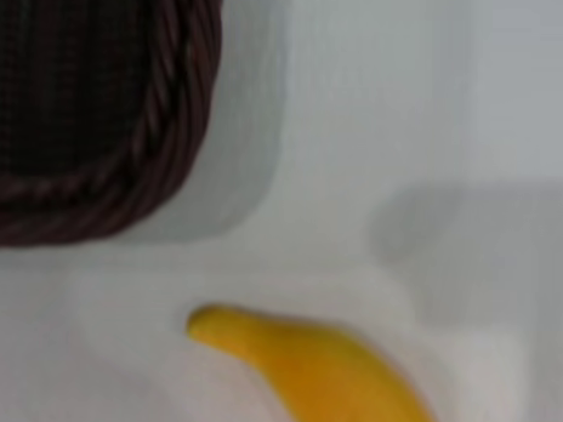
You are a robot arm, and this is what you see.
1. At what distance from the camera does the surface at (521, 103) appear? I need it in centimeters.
The surface at (521, 103) sits about 28.2 cm away.
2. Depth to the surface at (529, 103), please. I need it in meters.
Looks like 0.282 m.
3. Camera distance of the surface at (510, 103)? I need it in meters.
About 0.282 m from the camera.
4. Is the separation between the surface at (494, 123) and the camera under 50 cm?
Yes.
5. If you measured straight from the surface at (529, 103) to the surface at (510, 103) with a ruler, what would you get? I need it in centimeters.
I'd say 0.7 cm.
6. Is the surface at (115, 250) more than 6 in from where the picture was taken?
Yes.
